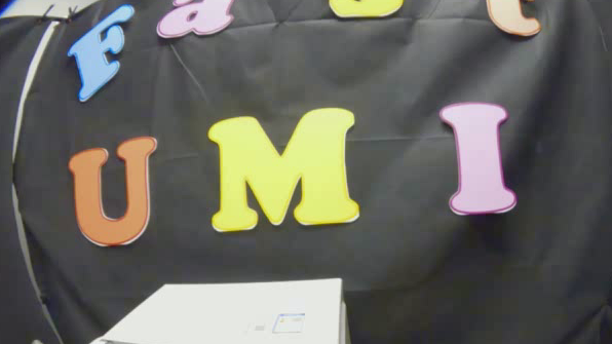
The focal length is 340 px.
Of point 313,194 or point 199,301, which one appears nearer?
point 199,301

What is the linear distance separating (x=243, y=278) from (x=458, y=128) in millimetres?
654

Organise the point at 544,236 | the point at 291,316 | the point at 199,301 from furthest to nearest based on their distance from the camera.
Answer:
the point at 544,236 > the point at 199,301 > the point at 291,316

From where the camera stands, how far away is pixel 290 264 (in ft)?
2.478

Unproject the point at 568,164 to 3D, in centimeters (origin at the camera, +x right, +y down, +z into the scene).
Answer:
(66.8, -6.5, 67.0)

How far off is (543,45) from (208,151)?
92.5 centimetres

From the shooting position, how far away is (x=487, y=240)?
69.5cm

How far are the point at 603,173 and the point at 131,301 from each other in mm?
1350

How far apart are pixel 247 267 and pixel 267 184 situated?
227 mm

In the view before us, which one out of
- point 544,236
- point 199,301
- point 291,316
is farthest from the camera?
point 544,236

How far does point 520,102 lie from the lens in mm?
694

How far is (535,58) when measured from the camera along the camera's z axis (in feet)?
2.254

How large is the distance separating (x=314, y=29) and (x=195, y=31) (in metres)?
0.319

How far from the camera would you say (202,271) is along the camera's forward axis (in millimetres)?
756

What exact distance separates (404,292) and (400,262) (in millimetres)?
87

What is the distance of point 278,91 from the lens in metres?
0.790

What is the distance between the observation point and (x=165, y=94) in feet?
2.547

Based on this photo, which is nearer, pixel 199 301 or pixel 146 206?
pixel 199 301

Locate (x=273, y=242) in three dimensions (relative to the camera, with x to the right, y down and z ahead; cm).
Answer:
(-7.9, 18.4, 76.2)

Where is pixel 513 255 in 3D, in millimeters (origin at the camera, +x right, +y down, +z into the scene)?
(516, 219, 681)

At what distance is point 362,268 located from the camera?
0.734m

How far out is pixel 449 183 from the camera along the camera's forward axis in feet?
2.362

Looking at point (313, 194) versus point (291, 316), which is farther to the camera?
point (313, 194)
